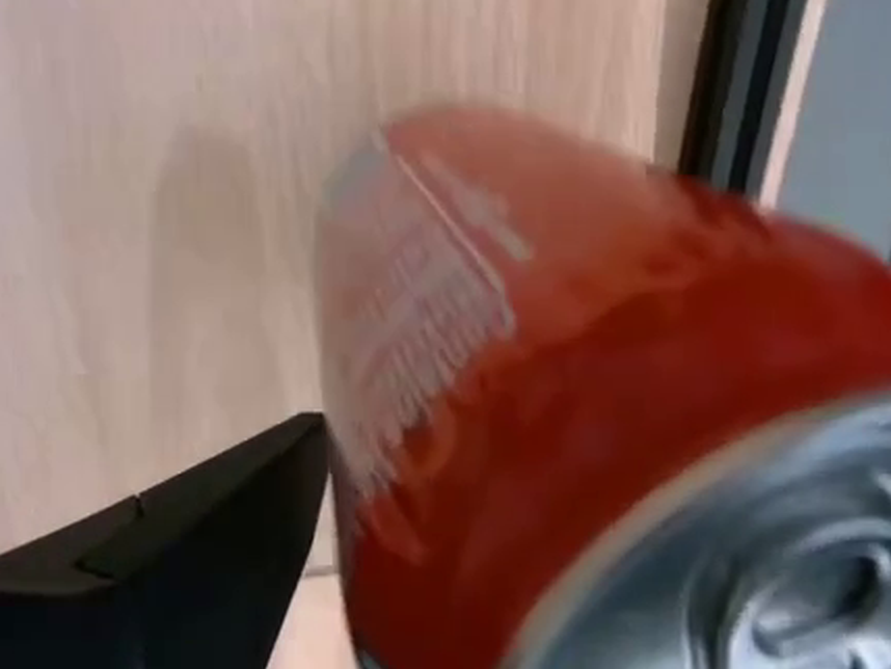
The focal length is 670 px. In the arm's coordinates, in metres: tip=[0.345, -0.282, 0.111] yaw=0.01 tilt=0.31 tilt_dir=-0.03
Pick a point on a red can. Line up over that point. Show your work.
Red can: pixel (653, 493)
Spot straight below the gripper: (576, 434)
Gap right in the image ~ -0.007 m (as if seen from straight overhead; perspective puts the point's pixel right of the landing spot)
Gap up in the image ~ 0.015 m (as if seen from straight overhead; perspective puts the point's pixel below the landing spot)
Image right, in the arm's axes = (cos(yaw), sin(yaw)) = (cos(0.01), sin(0.01)) = (1.000, 0.010)
Image up, in the arm's axes = (-sin(yaw), cos(yaw)) = (-0.010, 1.000)
Move = gap right * image right + gap up * image up = -0.007 * (1.000, 0.010) + 0.015 * (-0.010, 1.000) = (-0.007, 0.015) m
New position = tip + move = (0.345, -0.282) + (-0.007, 0.015) = (0.338, -0.267) m
Distance to move = sqrt((-0.007)**2 + 0.015**2) = 0.017 m
Already lined up (within 0.02 m)? 0.017 < 0.02, so yes
